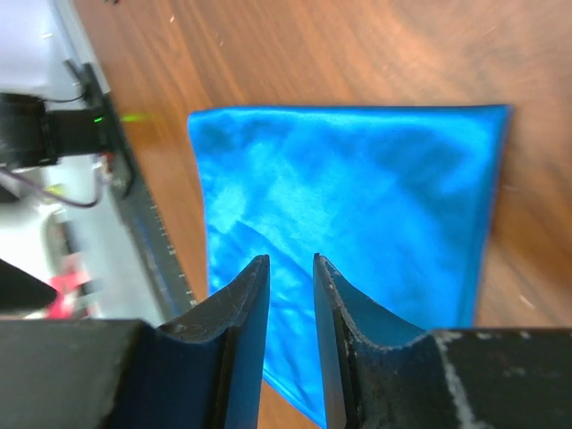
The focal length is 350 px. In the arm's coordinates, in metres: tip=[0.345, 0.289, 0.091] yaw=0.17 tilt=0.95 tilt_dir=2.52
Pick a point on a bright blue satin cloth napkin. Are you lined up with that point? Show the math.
Bright blue satin cloth napkin: at (384, 189)
Where the gripper would land if lowered vertically: (383, 226)
Offset right in the picture ~ 0.000 m
Offset up in the picture ~ 0.021 m
Picture right, in the arm's axes = (cos(yaw), sin(yaw)) = (cos(0.17), sin(0.17)) = (0.986, 0.169)
Picture up, in the arm's axes = (-sin(yaw), cos(yaw)) = (-0.169, 0.986)
Move = offset right * picture right + offset up * picture up = 0.000 * (0.986, 0.169) + 0.021 * (-0.169, 0.986) = (-0.004, 0.021) m
Goal = tip + move = (0.345, 0.289) + (-0.004, 0.021) = (0.341, 0.310) m
Length of the move = sqrt((-0.004)**2 + 0.021**2) = 0.021 m
Lined up (within 0.02 m)? 0.021 >= 0.02, so no
